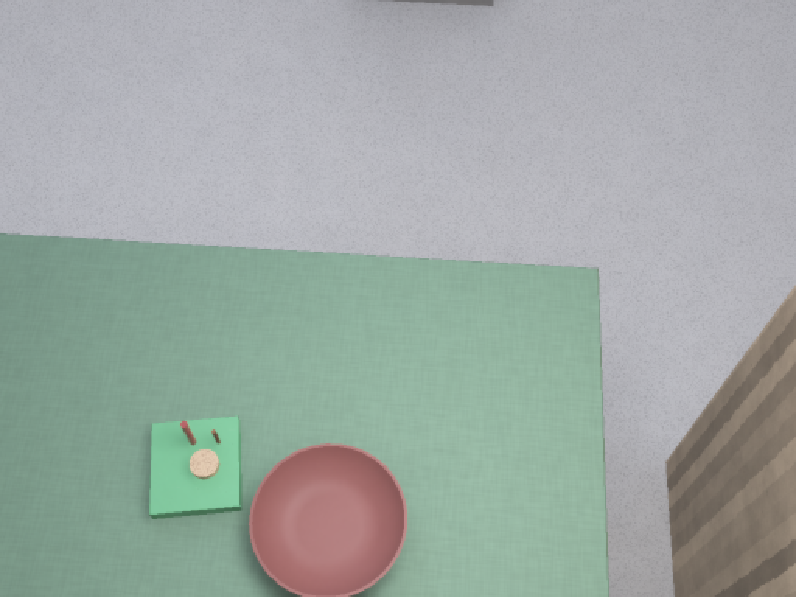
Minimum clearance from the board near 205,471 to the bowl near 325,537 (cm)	2.0
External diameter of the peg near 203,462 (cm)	2.9
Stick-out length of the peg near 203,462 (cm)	0.9
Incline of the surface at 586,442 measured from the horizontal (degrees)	0
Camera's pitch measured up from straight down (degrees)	28
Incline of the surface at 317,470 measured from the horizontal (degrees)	36
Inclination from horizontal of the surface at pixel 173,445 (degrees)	0
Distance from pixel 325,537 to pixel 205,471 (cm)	13.6
